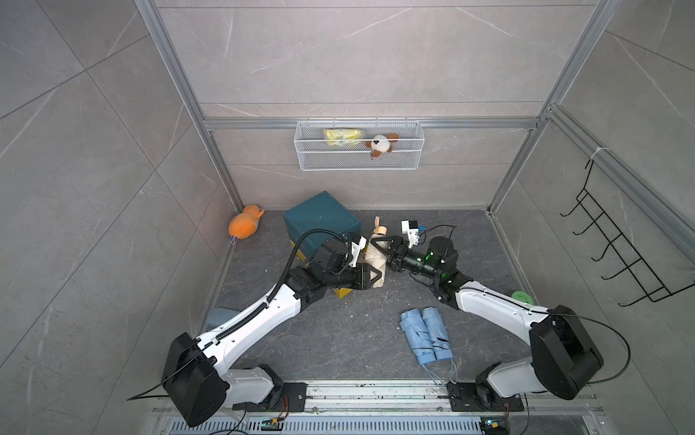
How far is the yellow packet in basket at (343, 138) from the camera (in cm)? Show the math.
Endpoints: (324, 138), (362, 138)
Real span ~ 12.7 cm
Apparent span = 362 - 324 = 38 px
Focal length ~ 260 px
Distance = focal length * real span / apparent span = 260 * 12.7 / 38 = 86.9 cm
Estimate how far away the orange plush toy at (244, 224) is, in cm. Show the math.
Endpoints: (235, 214), (254, 233)
Real span ~ 11.1 cm
Apparent span = sqrt((254 - 235)**2 + (233 - 214)**2) = 27 px
Distance = focal length * real span / apparent span = 260 * 11.1 / 27 = 106.9 cm
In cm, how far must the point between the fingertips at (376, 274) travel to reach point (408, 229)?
15.6
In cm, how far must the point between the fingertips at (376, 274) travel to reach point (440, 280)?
17.8
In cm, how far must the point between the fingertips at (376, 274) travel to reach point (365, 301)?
23.2
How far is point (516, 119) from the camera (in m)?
0.929
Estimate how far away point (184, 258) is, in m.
0.862
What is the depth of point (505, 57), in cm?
79.8
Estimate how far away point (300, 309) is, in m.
0.546
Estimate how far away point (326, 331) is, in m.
0.877
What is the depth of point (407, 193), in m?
1.214
